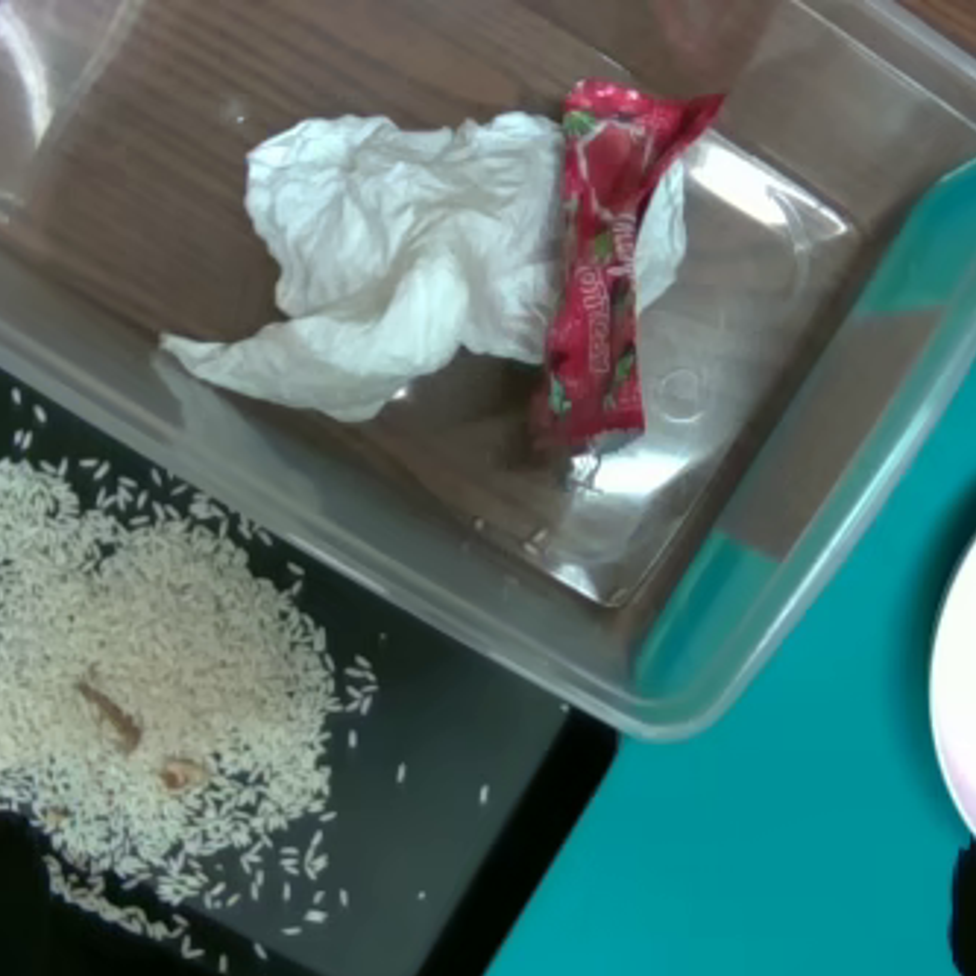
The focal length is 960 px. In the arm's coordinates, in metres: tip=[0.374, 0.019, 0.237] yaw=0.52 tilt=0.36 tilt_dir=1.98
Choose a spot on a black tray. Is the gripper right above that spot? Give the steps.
Black tray: at (464, 722)
Where the gripper would land: (477, 588)
Offset right in the picture ≈ -0.003 m
Offset up in the picture ≈ -0.060 m
Picture right, in the arm's axes = (cos(yaw), sin(yaw)) = (cos(0.52), sin(0.52)) = (0.868, 0.497)
Picture up, in the arm's axes = (-sin(yaw), cos(yaw)) = (-0.497, 0.868)
Move = offset right * picture right + offset up * picture up = -0.003 * (0.868, 0.497) + (-0.060) * (-0.497, 0.868) = (0.027, -0.054) m
Goal = tip + move = (0.374, 0.019) + (0.027, -0.054) = (0.401, -0.035) m
Distance to move = sqrt(0.027^2 + (-0.054)^2) = 0.060 m
Lined up (within 0.02 m)? 0.060 >= 0.02, so no
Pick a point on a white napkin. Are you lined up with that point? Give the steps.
White napkin: at (405, 218)
Where the gripper would land: (477, 588)
Offset right in the picture ≈ -0.021 m
Offset up in the picture ≈ 0.106 m
Picture right, in the arm's axes = (cos(yaw), sin(yaw)) = (cos(0.52), sin(0.52)) = (0.868, 0.497)
Picture up, in the arm's axes = (-sin(yaw), cos(yaw)) = (-0.497, 0.868)
Move = offset right * picture right + offset up * picture up = -0.021 * (0.868, 0.497) + 0.106 * (-0.497, 0.868) = (-0.071, 0.082) m
Goal = tip + move = (0.374, 0.019) + (-0.071, 0.082) = (0.303, 0.101) m
Distance to move = sqrt((-0.071)^2 + 0.082^2) = 0.108 m
Lined up (within 0.02 m)? 0.108 >= 0.02, so no
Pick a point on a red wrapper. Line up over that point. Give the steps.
Red wrapper: at (634, 130)
Where the gripper would land: (477, 588)
Offset right in the picture ≈ 0.049 m
Offset up in the picture ≈ 0.139 m
Picture right, in the arm's axes = (cos(yaw), sin(yaw)) = (cos(0.52), sin(0.52)) = (0.868, 0.497)
Picture up, in the arm's axes = (-sin(yaw), cos(yaw)) = (-0.497, 0.868)
Move = offset right * picture right + offset up * picture up = 0.049 * (0.868, 0.497) + 0.139 * (-0.497, 0.868) = (-0.027, 0.145) m
Goal = tip + move = (0.374, 0.019) + (-0.027, 0.145) = (0.347, 0.164) m
Distance to move = sqrt((-0.027)^2 + 0.145^2) = 0.147 m
Lined up before the move (within 0.02 m)? 0.147 >= 0.02, so no
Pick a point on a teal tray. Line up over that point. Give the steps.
Teal tray: at (731, 924)
Where the gripper would land: (477, 588)
Offset right in the picture ≈ 0.097 m
Offset up in the picture ≈ -0.137 m
Picture right, in the arm's axes = (cos(yaw), sin(yaw)) = (cos(0.52), sin(0.52)) = (0.868, 0.497)
Picture up, in the arm's axes = (-sin(yaw), cos(yaw)) = (-0.497, 0.868)
Move = offset right * picture right + offset up * picture up = 0.097 * (0.868, 0.497) + (-0.137) * (-0.497, 0.868) = (0.152, -0.071) m
Goal = tip + move = (0.374, 0.019) + (0.152, -0.071) = (0.526, -0.052) m
Distance to move = sqrt(0.152^2 + (-0.071)^2) = 0.168 m
Lined up before the move (within 0.02 m)? 0.168 >= 0.02, so no
